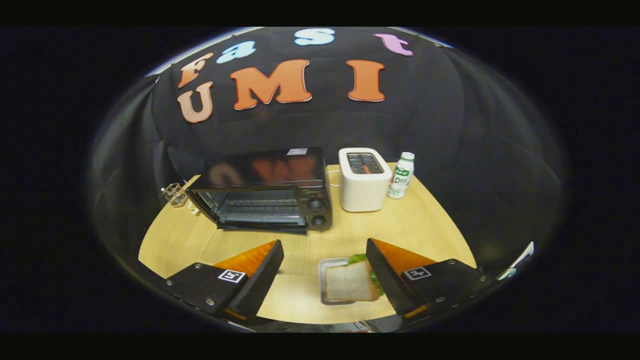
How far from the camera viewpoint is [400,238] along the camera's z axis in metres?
0.388

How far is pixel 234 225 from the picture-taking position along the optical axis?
0.418 meters

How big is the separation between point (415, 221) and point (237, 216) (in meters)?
0.536

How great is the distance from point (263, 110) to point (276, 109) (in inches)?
2.31

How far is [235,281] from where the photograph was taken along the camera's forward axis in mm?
67

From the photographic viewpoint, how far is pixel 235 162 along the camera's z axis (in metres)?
0.417

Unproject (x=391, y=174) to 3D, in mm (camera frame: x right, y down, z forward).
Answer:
(168, -34, 384)

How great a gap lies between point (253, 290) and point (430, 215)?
1.767ft

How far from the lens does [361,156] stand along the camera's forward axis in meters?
0.478

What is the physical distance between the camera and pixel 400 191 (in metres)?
0.500

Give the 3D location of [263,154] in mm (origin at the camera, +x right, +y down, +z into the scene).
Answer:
(-176, -106, 445)

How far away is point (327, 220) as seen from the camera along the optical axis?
1.241ft

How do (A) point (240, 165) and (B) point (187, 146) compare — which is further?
(B) point (187, 146)

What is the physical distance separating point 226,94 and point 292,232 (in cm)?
72.5

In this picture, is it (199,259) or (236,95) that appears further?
(236,95)

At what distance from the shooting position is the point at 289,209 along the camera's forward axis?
1.513ft

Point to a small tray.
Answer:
[326,265]
